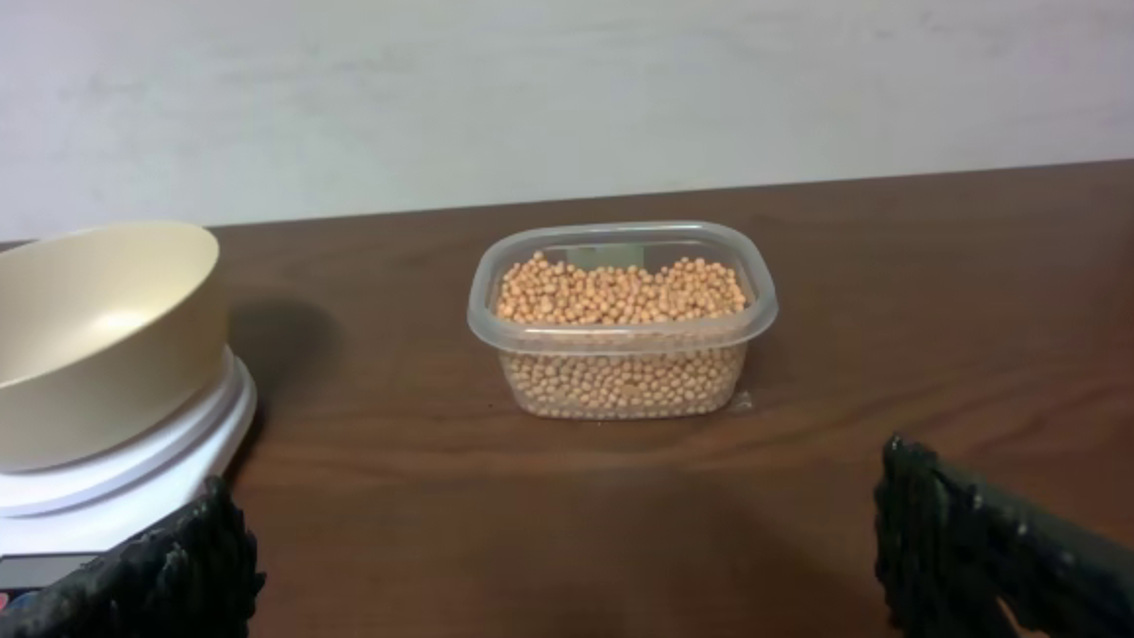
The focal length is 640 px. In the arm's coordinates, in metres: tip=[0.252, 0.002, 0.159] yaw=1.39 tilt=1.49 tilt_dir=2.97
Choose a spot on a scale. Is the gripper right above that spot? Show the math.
Scale: at (18, 527)
Going straight down, the gripper lands: below the image
Gap right in the image ≈ -0.255 m
Gap up in the image ≈ 0.137 m
Image right, in the arm's axes = (cos(yaw), sin(yaw)) = (cos(1.39), sin(1.39)) = (0.180, 0.984)
Image up, in the arm's axes = (-sin(yaw), cos(yaw)) = (-0.984, 0.180)
Move = gap right × image right + gap up × image up = -0.255 × (0.180, 0.984) + 0.137 × (-0.984, 0.180) = (-0.181, -0.226) m
New position = tip + move = (0.252, 0.002) + (-0.181, -0.226) = (0.071, -0.224) m
Distance to move = √((-0.181)² + (-0.226)²) = 0.290 m
Lined up (within 0.02 m)? 0.290 ≥ 0.02, so no
